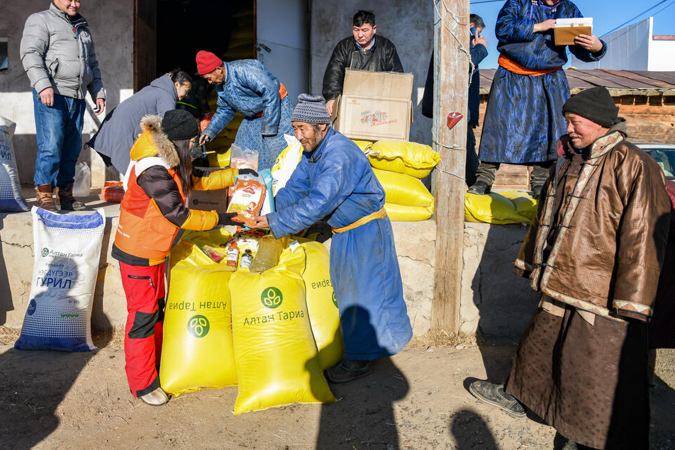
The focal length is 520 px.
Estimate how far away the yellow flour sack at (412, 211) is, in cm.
395.9
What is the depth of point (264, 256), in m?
3.418
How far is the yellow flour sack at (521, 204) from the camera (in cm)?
396.9
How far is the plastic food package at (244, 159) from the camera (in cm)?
431.2
